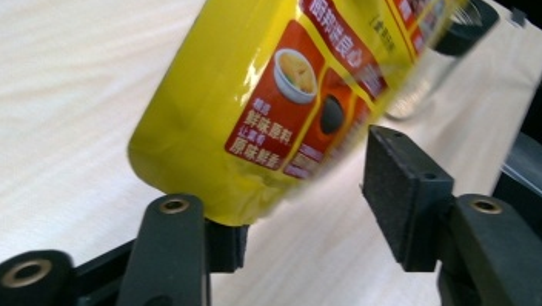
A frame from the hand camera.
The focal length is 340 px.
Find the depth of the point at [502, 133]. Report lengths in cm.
around 28.6 centimetres
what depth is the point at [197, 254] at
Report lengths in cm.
around 6.1 centimetres
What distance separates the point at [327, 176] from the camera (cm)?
around 21.3 centimetres
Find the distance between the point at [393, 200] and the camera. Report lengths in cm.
around 9.0 centimetres
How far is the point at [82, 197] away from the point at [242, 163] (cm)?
around 12.5 centimetres
